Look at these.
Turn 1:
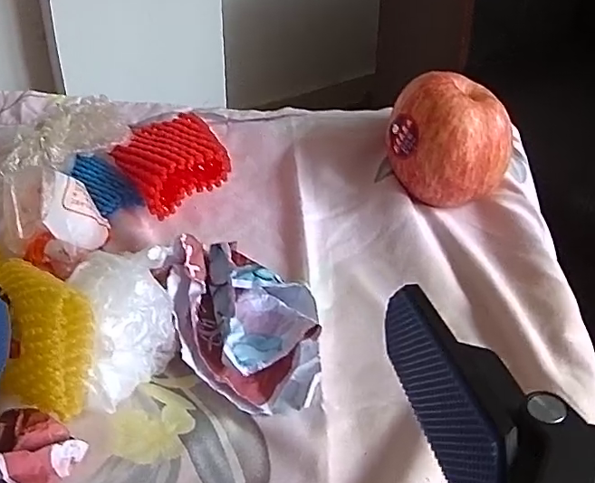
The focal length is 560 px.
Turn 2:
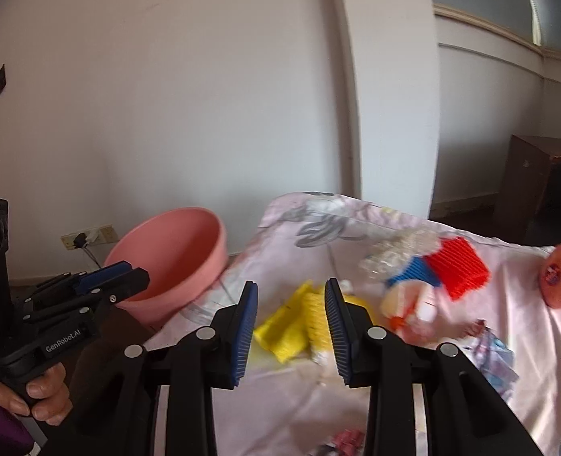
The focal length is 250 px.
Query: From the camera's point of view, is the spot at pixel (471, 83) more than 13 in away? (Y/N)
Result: Y.
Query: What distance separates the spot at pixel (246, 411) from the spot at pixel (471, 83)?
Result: 49.4 in.
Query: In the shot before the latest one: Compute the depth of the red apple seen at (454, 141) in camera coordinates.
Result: 12.2 in.
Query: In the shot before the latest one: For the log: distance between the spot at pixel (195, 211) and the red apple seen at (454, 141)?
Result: 6.3 in.
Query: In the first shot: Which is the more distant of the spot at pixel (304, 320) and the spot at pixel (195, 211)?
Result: The spot at pixel (195, 211).
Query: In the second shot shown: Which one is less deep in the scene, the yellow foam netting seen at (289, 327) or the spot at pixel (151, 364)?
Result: The spot at pixel (151, 364).
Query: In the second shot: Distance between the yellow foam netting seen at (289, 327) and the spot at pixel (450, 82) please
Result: 42.2 in.
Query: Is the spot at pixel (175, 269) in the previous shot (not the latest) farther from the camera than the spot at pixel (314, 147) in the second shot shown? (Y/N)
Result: N.
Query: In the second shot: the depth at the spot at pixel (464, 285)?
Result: 7.9 in.
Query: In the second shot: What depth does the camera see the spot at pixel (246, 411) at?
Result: 7.0 in.
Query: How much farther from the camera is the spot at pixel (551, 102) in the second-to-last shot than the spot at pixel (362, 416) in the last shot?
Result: 24.9 in.
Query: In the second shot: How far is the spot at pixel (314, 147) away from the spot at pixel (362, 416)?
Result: 28.9 in.
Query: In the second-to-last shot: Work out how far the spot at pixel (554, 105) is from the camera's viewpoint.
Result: 31.0 in.
